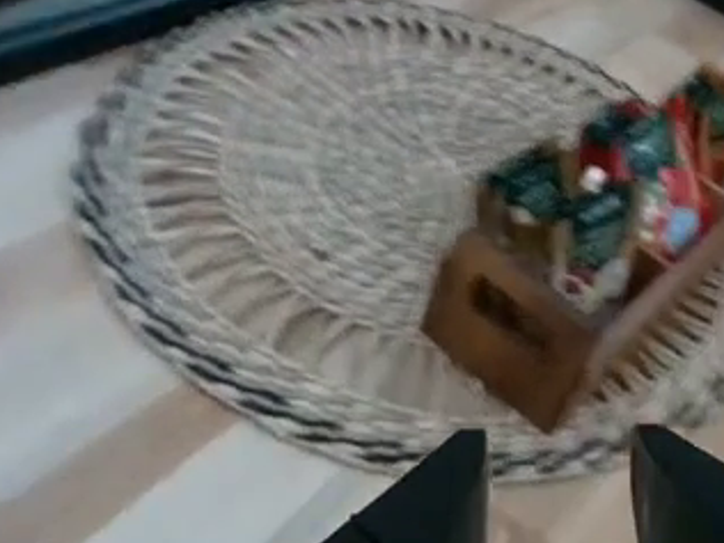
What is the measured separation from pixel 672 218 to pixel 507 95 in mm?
177

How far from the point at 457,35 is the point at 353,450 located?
339mm

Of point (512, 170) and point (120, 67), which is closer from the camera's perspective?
point (512, 170)

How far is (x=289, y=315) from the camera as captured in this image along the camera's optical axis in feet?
1.098

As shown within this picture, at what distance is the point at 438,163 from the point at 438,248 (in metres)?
0.069

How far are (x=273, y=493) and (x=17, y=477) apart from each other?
86 millimetres

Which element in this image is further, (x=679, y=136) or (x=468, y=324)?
(x=679, y=136)

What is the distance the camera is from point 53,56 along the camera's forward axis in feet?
1.404

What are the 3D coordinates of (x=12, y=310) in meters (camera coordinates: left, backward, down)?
(0.136, -0.323, 0.017)

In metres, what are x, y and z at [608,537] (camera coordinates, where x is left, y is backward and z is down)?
(-0.099, -0.282, 0.108)

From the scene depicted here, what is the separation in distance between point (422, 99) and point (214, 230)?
170 millimetres

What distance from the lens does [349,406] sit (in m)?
0.306

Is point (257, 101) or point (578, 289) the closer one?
point (578, 289)

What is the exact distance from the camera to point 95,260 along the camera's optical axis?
13.47 inches

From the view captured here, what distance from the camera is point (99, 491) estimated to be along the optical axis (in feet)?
0.898

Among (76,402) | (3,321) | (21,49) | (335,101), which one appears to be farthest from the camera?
(335,101)

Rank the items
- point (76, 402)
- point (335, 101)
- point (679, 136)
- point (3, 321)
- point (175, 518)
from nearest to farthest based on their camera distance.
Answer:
point (175, 518) → point (76, 402) → point (3, 321) → point (679, 136) → point (335, 101)

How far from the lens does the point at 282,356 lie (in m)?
0.318

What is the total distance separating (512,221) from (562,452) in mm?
101

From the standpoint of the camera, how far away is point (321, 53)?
0.482m

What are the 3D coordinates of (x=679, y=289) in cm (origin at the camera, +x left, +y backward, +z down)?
(-15.2, -33.7, 0.8)

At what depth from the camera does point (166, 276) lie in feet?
1.118

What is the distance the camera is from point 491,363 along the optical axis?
1.015ft
